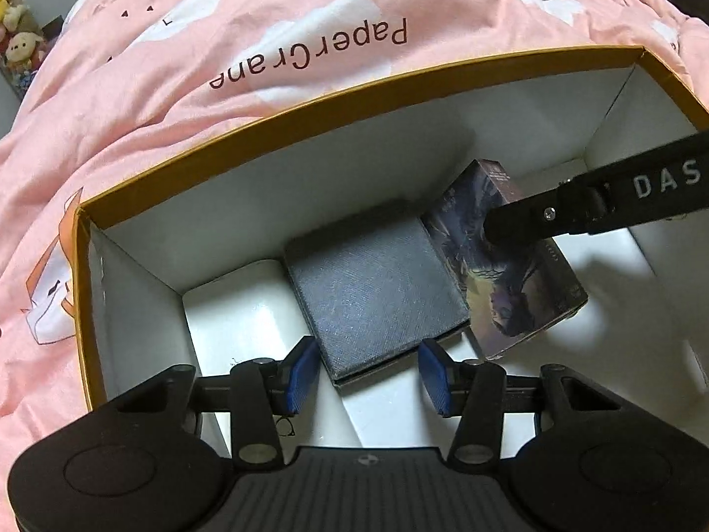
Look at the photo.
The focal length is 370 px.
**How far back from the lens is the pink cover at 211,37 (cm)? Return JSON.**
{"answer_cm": 26.8}

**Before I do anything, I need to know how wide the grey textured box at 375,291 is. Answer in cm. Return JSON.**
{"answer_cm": 7.1}

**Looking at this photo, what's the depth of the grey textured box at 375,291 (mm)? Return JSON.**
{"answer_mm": 175}

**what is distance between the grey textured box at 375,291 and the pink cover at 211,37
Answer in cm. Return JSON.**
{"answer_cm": 27.7}

